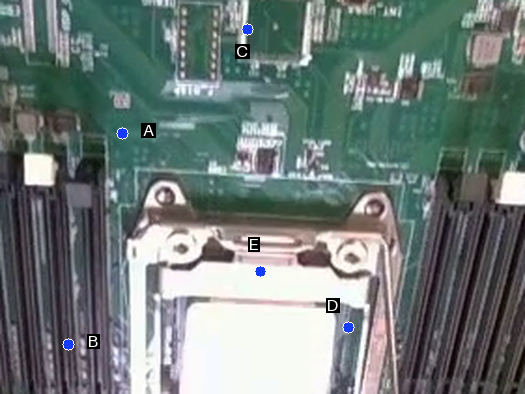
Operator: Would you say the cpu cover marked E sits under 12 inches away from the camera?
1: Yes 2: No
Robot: 1: Yes
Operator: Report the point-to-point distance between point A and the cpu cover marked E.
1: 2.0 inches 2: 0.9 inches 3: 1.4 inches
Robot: 1: 2.0 inches
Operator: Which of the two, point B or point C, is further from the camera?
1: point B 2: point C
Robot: 1: point B
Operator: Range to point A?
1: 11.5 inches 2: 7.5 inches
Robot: 2: 7.5 inches
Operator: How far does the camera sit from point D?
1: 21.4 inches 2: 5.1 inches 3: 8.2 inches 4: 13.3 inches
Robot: 3: 8.2 inches
